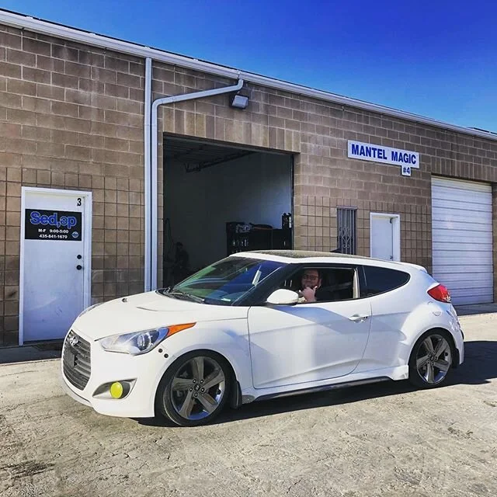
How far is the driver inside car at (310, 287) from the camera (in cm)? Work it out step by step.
Edge pixels: (312, 269), (307, 302)
Actual span ≈ 34.9 cm
Span in pixels = √((312 − 307)² + (302 − 269)²) = 33 px
Focal length ≈ 520 px
Distance from the camera = focal length × actual span / span in pixels = 520 × 34.9 / 33 = 549.9 cm
